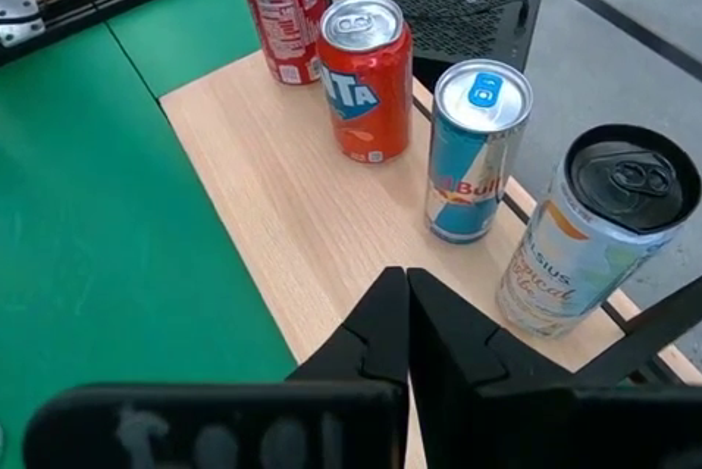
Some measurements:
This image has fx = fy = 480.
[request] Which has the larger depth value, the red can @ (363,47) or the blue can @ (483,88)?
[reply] the red can
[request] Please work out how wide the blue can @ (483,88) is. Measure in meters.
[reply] 0.048 m
